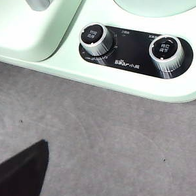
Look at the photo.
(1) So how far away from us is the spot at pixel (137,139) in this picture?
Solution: I'd say 34.1 centimeters.
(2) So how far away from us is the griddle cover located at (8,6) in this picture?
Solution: I'd say 38.2 centimeters.
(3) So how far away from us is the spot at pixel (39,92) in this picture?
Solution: I'd say 42.4 centimeters.
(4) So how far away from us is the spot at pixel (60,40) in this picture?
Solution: I'd say 36.4 centimeters.
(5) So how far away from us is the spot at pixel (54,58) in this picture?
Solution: I'd say 36.4 centimeters.
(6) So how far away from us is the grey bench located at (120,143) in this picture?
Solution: I'd say 34.6 centimeters.
